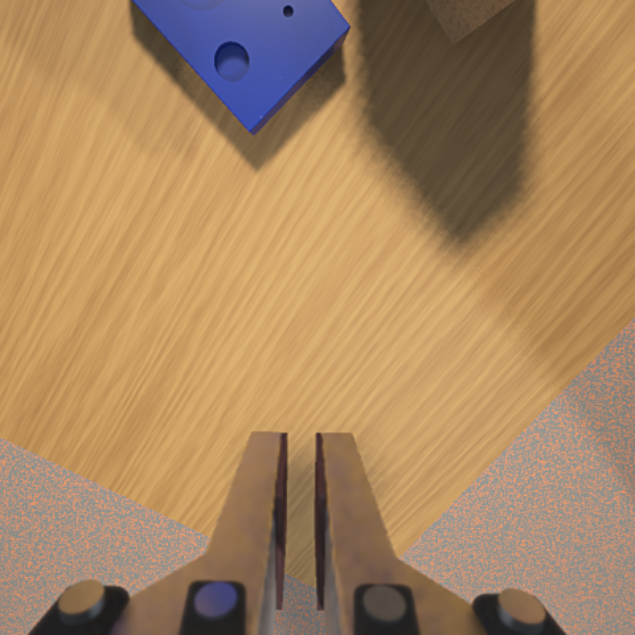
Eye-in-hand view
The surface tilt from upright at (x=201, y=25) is 90 deg.
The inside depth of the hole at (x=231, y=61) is 7 mm.
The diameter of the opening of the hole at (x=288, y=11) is 4 mm.
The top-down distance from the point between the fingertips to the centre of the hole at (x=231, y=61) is 112 mm.
